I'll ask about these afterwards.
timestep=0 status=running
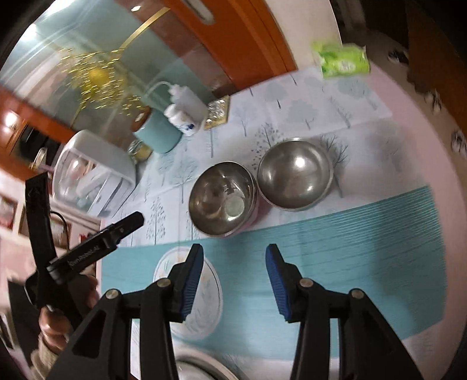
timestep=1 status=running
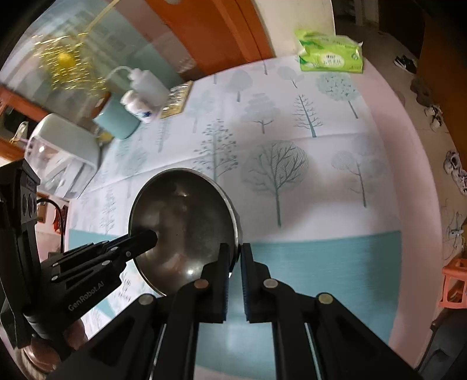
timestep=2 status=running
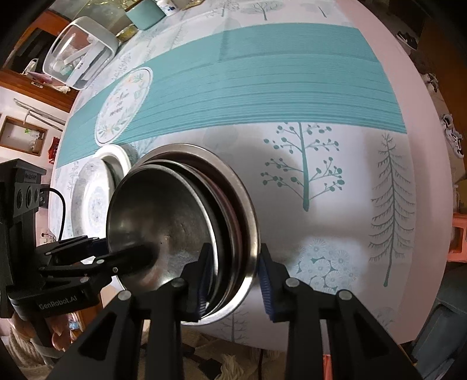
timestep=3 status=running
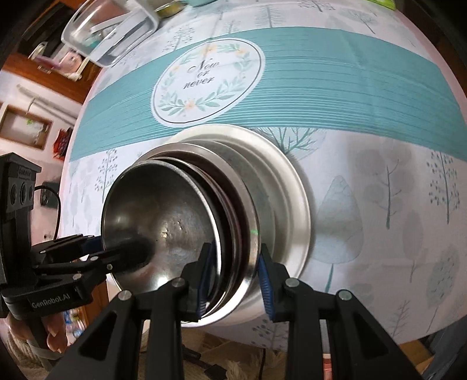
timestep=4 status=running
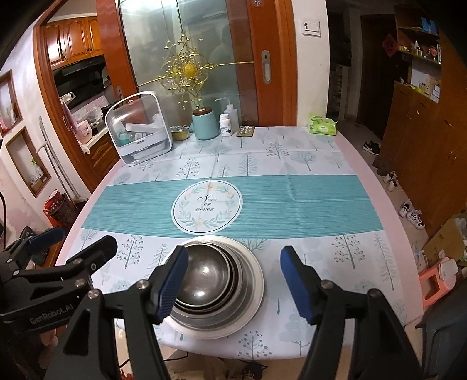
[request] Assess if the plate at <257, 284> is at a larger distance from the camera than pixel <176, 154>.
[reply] no
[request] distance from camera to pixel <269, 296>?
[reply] 29.3 centimetres
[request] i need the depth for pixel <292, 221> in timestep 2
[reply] 16.0 centimetres
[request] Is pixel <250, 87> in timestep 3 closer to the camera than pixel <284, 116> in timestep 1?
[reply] yes
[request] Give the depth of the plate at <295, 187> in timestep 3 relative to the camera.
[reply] 15.2 centimetres
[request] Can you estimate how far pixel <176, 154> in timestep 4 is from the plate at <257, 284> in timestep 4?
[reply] 60.9 centimetres
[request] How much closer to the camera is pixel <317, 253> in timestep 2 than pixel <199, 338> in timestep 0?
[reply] 10.6 centimetres
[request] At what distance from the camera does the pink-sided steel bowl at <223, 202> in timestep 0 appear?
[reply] 30.2 centimetres
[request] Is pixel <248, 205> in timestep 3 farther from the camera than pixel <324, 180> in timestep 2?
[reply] no
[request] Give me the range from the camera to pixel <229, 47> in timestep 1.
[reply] 31.7 centimetres
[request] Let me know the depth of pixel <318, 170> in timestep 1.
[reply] 22.2 centimetres
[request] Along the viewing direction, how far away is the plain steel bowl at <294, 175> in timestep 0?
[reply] 25.7 centimetres
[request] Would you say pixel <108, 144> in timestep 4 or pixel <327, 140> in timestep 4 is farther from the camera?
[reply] pixel <108, 144> in timestep 4
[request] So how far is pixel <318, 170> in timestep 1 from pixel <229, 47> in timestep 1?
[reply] 33.9 centimetres
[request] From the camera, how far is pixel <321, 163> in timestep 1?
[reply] 22.3 centimetres
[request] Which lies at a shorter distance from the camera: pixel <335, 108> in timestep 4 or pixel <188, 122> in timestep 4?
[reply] pixel <188, 122> in timestep 4
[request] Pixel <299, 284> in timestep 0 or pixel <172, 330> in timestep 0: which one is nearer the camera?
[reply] pixel <299, 284> in timestep 0
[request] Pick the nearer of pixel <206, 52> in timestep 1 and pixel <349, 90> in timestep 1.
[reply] pixel <349, 90> in timestep 1
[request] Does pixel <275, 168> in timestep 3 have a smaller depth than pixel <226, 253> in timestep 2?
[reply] no
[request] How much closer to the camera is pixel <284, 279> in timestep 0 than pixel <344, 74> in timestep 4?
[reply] 207.6 centimetres
